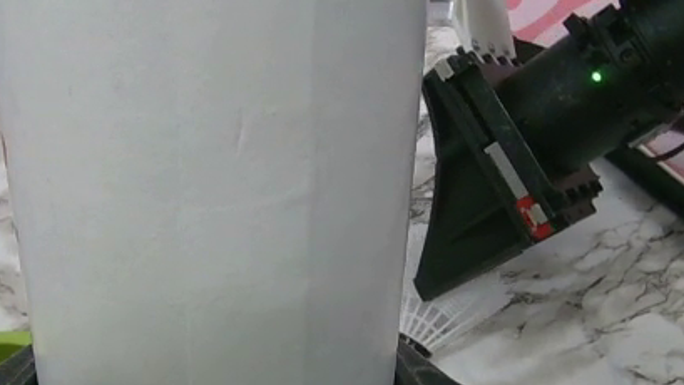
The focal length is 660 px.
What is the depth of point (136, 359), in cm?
8.4
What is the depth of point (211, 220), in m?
0.077
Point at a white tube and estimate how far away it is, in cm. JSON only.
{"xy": [206, 25], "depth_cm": 6.9}
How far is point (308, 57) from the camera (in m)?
0.073
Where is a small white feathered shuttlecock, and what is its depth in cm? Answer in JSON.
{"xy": [444, 318], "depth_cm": 39.9}
